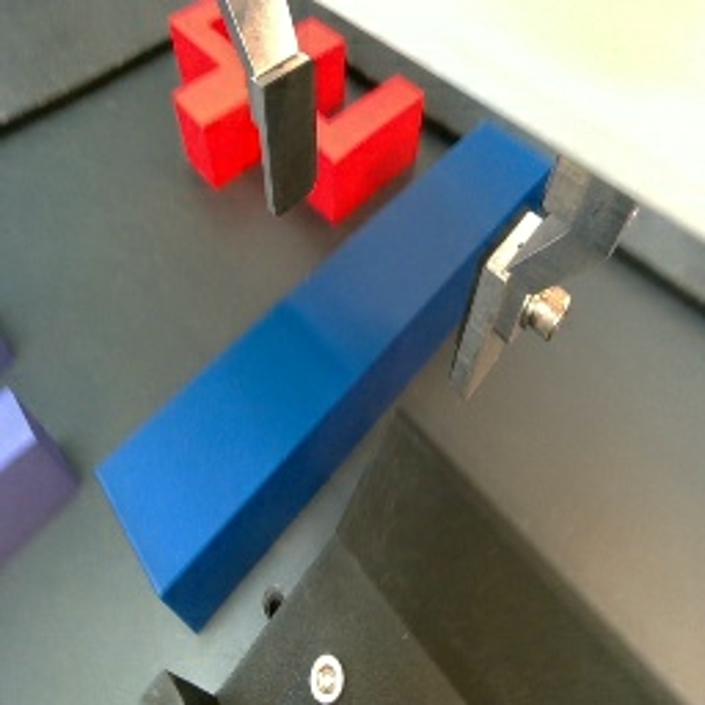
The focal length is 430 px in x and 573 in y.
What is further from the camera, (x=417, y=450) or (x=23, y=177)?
(x=23, y=177)

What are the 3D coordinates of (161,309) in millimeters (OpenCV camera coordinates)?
(-85, -16, 200)

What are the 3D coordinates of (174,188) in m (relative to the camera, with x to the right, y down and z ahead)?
(-0.095, -0.070, 0.241)

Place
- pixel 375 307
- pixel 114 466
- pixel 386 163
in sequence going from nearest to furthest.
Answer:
pixel 114 466, pixel 375 307, pixel 386 163

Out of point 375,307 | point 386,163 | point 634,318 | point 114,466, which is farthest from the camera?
point 386,163

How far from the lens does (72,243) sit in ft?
0.722

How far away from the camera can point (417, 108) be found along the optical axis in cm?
23.3

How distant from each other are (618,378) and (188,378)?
0.185m

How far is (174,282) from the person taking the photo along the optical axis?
0.208 metres

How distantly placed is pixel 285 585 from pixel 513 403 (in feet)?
0.347

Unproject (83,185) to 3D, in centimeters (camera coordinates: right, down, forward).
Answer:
(-14.7, -7.2, 24.1)

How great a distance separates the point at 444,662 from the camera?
0.128m

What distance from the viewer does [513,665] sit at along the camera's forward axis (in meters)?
0.117

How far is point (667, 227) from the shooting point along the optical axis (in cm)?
20.2

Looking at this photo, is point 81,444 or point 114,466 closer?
point 114,466

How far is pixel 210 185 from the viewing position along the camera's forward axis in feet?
0.794

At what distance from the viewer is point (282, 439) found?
0.426ft

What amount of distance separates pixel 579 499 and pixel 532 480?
0.056ft

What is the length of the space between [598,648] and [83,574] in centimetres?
15.8

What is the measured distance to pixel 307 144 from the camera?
0.490ft

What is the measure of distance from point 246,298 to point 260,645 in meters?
0.115

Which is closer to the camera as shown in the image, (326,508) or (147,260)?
(326,508)

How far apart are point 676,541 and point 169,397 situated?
0.197m
